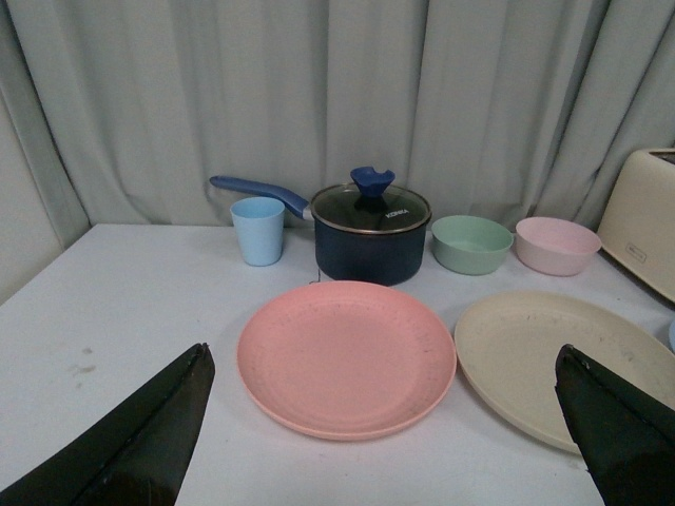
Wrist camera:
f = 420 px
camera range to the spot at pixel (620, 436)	7.9 cm
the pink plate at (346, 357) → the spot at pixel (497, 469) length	17.9 cm
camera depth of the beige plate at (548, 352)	46.3 cm
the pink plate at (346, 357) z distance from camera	45.9 cm
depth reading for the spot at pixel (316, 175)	65.2 cm
